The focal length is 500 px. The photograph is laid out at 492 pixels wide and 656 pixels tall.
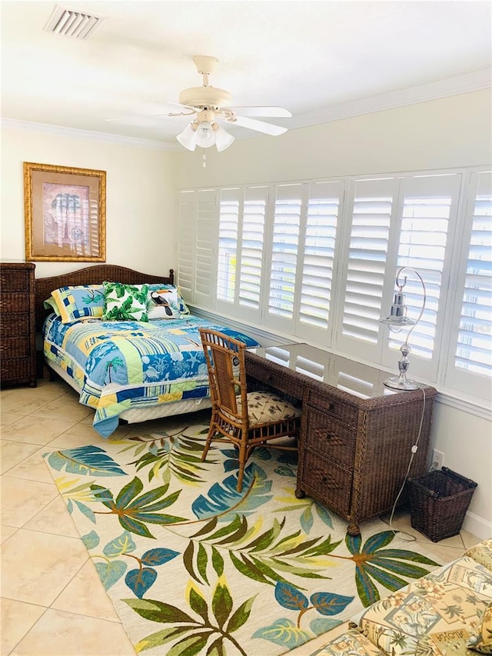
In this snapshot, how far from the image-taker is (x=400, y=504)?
291 centimetres

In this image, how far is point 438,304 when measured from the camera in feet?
9.46

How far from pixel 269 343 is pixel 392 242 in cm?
151

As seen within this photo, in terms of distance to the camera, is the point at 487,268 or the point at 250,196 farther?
the point at 250,196

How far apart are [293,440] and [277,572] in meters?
1.53

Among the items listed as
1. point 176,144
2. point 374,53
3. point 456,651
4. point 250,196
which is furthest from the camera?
point 176,144

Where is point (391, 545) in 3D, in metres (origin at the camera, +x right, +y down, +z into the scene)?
(0.77, 1.15, 2.66)

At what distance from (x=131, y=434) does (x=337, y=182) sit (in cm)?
241

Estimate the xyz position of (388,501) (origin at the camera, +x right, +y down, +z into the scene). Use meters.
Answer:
(0.80, 0.97, 2.81)

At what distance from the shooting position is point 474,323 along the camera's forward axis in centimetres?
270

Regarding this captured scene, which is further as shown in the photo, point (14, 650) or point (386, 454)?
point (386, 454)

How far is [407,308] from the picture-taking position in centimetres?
293

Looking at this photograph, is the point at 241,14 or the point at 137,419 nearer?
the point at 241,14

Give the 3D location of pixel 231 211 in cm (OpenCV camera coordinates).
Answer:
(-13, -108, 464)

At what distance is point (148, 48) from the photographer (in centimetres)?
252

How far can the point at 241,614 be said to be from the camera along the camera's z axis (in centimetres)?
213

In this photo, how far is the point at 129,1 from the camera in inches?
79.9

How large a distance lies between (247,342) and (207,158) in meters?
1.98

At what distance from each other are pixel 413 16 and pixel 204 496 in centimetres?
264

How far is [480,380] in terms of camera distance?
106 inches

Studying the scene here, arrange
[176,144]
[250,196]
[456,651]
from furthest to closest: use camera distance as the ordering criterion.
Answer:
1. [176,144]
2. [250,196]
3. [456,651]

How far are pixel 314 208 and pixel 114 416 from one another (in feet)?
6.86

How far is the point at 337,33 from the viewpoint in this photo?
7.33ft
